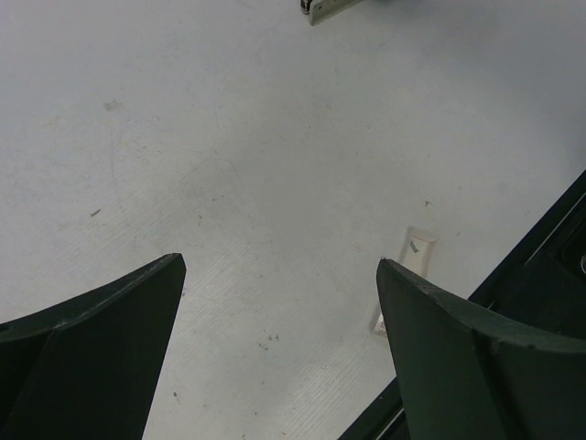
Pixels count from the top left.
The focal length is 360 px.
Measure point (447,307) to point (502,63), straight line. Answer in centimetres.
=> 51.2 centimetres
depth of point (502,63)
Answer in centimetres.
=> 47.6 centimetres
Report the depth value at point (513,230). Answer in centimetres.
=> 42.4 centimetres
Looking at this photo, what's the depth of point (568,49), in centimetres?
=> 49.0 centimetres
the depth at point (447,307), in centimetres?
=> 9.2 centimetres
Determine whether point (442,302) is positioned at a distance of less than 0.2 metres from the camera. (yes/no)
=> yes
